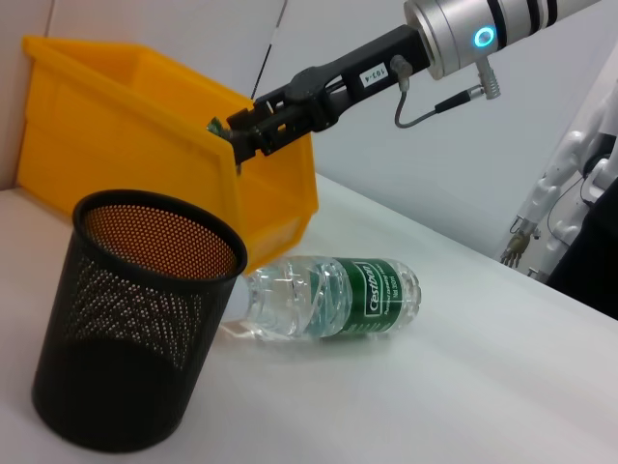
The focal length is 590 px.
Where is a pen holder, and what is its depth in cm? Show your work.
Position in the image: (136, 330)
Opposite edges: (53, 305), (212, 342)
Size in pixels = sqrt((212 - 53)^2 + (342 - 305)^2) = 163 px
Physical size ≈ 7.7 cm
Distance = focal length * physical size / size in pixels = 590 * 7.7 / 163 = 27.9 cm
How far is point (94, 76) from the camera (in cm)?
41.2
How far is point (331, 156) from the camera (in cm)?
84.7
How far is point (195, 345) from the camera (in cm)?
28.4
